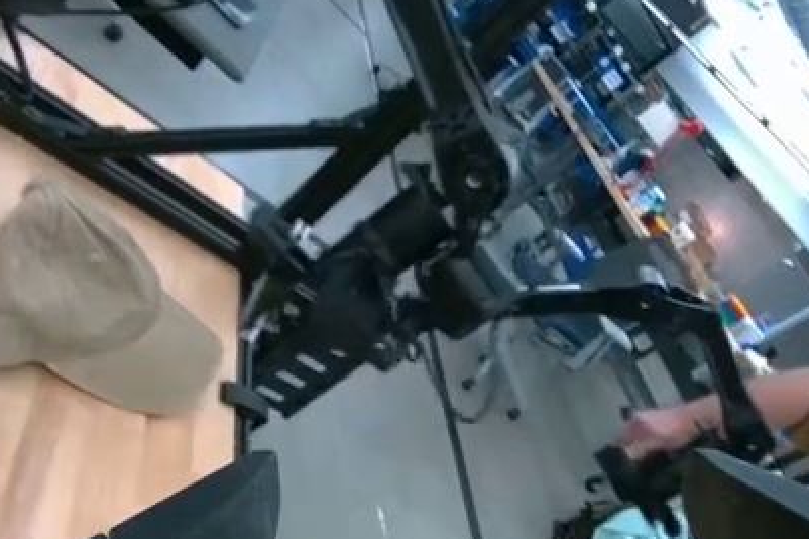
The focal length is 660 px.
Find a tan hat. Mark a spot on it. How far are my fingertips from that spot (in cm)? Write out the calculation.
Where the fingertips would meet: pixel (479, 471), depth ≈ 11.0 cm
Tan hat: pixel (73, 301), depth ≈ 50.9 cm
Forward = object depth - fingertip depth = 50.9 - 11.0 = 39.9 cm
Right of the fingertips ≈ -28.1 cm
Down from the fingertips ≈ -6.3 cm
Straight-line distance = √(forward² + right² + down²) = √(39.9² + (-28.1)² + (-6.3)²) = 49.2 cm
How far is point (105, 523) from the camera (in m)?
0.49
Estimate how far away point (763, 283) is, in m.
5.02
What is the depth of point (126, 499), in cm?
51.5
